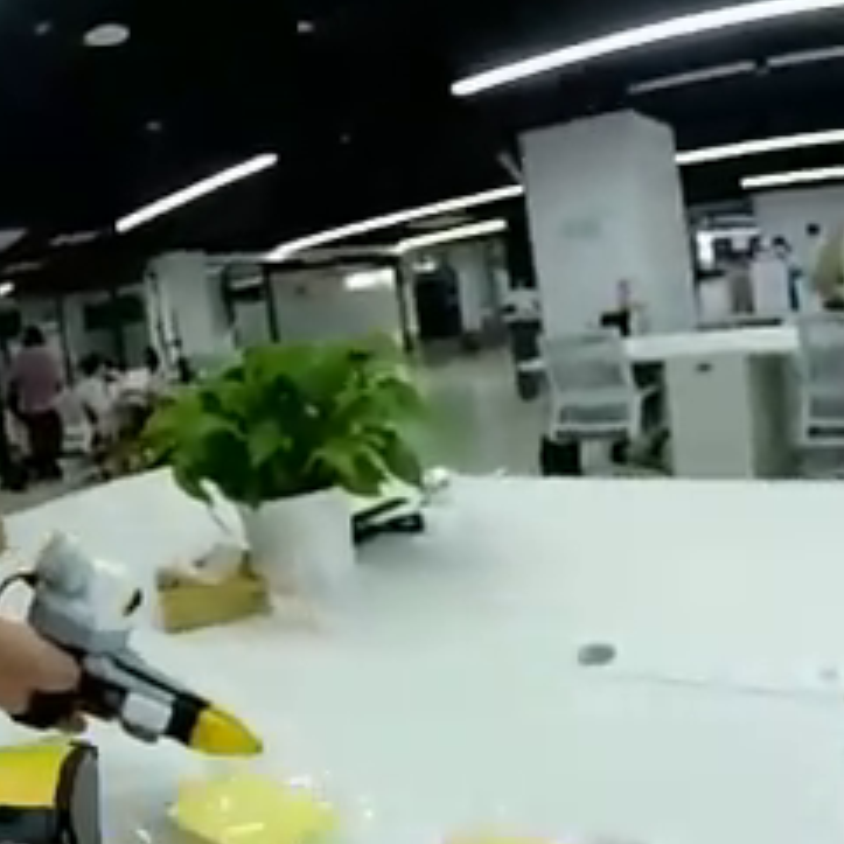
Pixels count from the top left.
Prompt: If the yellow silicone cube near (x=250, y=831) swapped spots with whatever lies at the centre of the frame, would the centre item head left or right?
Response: left

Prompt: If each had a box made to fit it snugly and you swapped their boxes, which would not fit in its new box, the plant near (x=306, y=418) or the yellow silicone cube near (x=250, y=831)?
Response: the plant

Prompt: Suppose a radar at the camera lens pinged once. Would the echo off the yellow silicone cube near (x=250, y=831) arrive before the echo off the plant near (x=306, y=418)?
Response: yes

